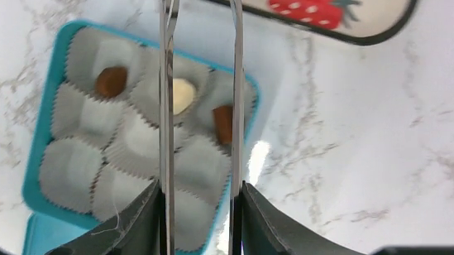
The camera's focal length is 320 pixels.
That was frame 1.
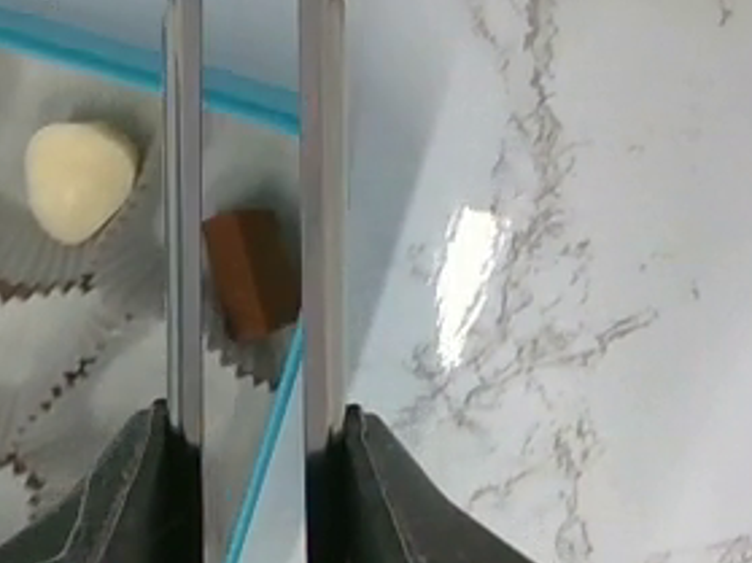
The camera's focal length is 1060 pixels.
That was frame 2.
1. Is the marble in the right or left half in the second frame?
right
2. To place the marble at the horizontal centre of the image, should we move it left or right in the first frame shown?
left
